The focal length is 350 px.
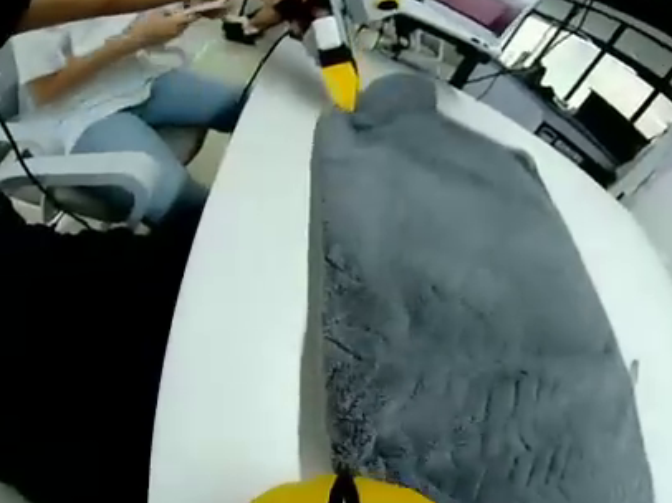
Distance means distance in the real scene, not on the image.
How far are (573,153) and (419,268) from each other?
2.59 metres

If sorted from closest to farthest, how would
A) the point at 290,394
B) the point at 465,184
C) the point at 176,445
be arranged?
the point at 176,445, the point at 290,394, the point at 465,184

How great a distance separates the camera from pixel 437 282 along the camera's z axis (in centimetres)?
21.0

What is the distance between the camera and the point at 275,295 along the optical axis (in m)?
0.17

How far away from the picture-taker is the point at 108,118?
1.918 ft

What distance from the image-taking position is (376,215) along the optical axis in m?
0.23

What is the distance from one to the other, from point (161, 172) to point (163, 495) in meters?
0.53

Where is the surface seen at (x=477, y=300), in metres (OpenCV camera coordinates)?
(0.091, 0.029, 0.212)

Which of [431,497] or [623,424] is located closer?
[431,497]

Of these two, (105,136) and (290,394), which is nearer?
(290,394)

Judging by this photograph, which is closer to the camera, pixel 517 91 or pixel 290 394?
pixel 290 394

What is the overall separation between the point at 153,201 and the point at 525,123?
2293 mm

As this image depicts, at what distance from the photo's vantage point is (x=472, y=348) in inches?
7.28

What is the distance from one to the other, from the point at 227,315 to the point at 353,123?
0.23m

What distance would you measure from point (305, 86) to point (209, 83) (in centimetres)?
52.5

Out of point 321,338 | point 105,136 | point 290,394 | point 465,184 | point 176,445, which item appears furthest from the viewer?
point 105,136

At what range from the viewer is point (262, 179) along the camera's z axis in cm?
22.9

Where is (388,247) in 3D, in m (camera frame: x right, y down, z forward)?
(0.032, -0.003, 0.217)

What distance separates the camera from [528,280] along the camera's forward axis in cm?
25.7

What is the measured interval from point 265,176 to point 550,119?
94.05 inches

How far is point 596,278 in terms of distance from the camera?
0.35 meters

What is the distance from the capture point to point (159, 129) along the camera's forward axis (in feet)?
2.40

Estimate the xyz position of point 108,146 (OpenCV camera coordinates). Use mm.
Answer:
(-423, -221, 544)
